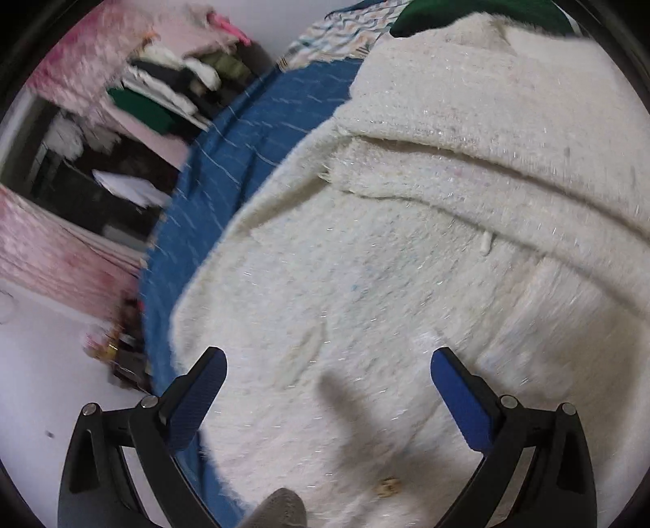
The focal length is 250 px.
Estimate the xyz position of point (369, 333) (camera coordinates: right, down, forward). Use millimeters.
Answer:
(23, 29, 129)

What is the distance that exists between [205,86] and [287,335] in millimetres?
1615

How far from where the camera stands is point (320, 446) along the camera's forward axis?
0.378ft

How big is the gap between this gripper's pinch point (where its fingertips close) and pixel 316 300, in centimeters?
3.5

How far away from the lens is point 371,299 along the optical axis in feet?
0.446

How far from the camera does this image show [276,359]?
0.159 metres

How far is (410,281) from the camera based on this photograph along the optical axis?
0.126 meters

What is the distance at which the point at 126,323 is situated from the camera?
1.385 metres

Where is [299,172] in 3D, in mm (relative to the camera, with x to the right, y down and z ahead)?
(-25, -101, 222)

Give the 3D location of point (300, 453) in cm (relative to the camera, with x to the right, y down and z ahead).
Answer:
(-1.5, 10.2, 11.9)

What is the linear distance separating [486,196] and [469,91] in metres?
0.120

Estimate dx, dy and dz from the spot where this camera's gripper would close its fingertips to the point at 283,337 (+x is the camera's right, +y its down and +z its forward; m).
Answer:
(-0.028, 0.005, 0.032)

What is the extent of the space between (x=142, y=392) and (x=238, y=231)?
1.886 metres

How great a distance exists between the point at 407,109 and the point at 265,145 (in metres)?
0.244

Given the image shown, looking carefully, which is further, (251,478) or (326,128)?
(326,128)

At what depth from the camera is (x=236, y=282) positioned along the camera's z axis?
0.699 ft

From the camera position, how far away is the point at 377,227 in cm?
15.0

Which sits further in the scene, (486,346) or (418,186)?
(418,186)

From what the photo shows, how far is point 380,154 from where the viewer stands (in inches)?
6.76

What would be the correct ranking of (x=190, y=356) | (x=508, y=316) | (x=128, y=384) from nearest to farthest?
1. (x=508, y=316)
2. (x=190, y=356)
3. (x=128, y=384)

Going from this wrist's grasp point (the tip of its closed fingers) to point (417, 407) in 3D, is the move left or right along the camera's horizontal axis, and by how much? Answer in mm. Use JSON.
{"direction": "right", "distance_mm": 43}

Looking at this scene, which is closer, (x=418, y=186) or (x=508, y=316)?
(x=508, y=316)

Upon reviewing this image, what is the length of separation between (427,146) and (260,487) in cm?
26.4

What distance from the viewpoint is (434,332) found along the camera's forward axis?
110 millimetres

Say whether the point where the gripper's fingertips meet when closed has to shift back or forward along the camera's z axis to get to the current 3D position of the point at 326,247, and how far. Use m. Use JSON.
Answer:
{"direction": "forward", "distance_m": 0.039}

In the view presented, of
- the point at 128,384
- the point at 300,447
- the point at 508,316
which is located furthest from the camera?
the point at 128,384

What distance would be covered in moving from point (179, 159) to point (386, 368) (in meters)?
1.700
